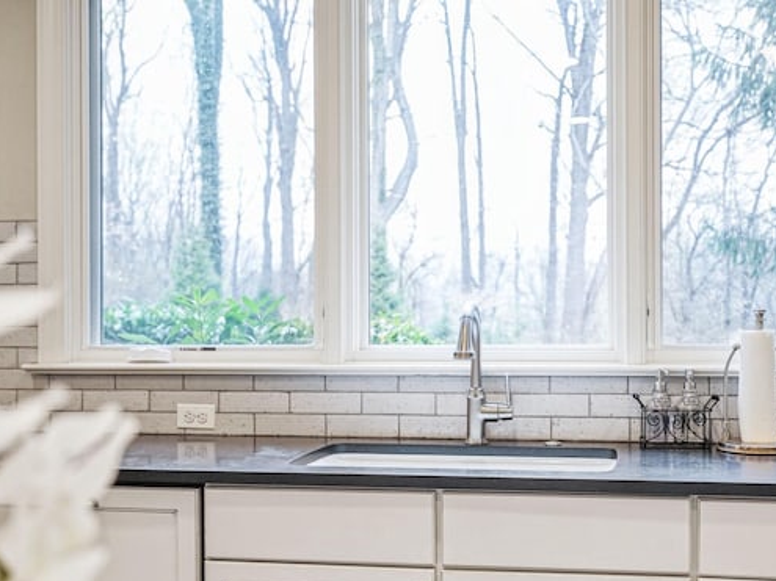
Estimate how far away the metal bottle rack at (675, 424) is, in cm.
257.8
